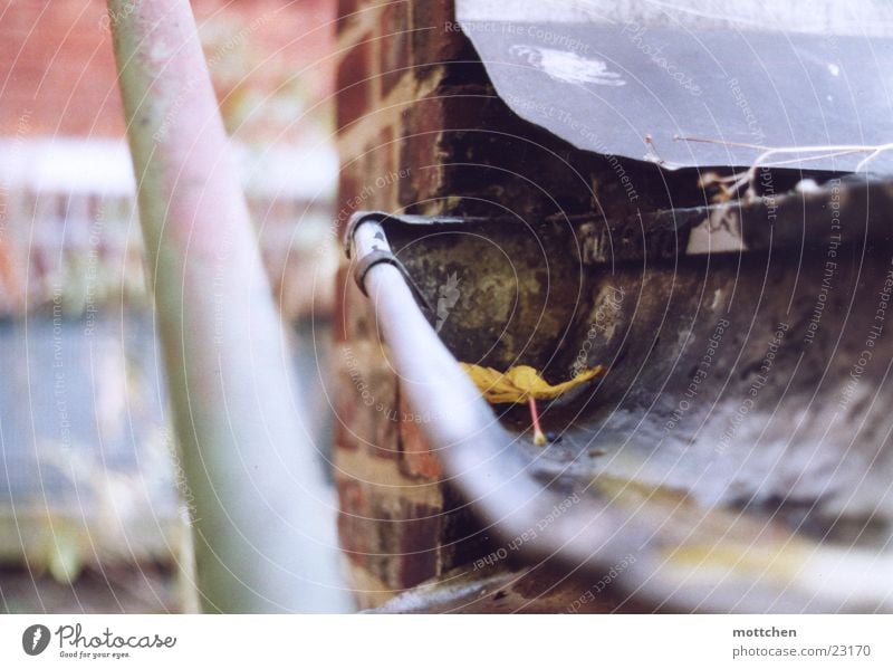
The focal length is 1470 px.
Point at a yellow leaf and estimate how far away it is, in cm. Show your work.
Pixel: (521, 383)
Edges: (474, 383), (603, 374)
Size in pixels = sqrt((603 - 474)^2 + (383 - 374)^2) = 129 px
Real size ≈ 6.5 cm
Depth = focal length * real size / size in pixels = 1470 * 6.5 / 129 = 74.1 cm
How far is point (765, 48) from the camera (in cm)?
73.9
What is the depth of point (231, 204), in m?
0.733
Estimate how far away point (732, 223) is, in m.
0.696
